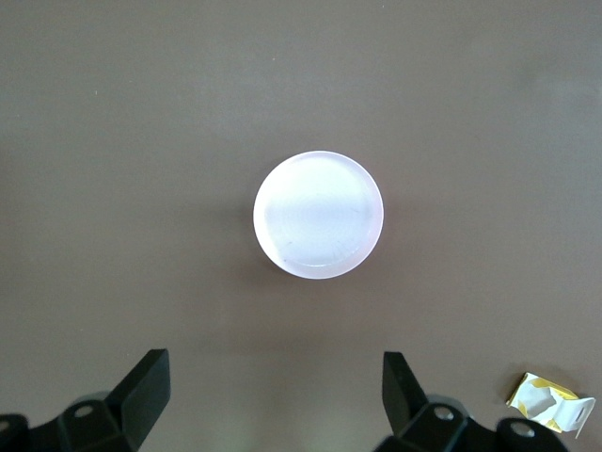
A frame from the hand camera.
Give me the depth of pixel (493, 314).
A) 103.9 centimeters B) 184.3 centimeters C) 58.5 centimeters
C
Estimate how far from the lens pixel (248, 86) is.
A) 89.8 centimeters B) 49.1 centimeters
B
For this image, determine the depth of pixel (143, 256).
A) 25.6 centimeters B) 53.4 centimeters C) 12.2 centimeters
B
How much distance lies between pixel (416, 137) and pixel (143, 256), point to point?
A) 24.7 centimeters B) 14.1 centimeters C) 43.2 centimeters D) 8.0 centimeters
C
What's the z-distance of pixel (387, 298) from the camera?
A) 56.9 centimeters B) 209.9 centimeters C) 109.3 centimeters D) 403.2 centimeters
A
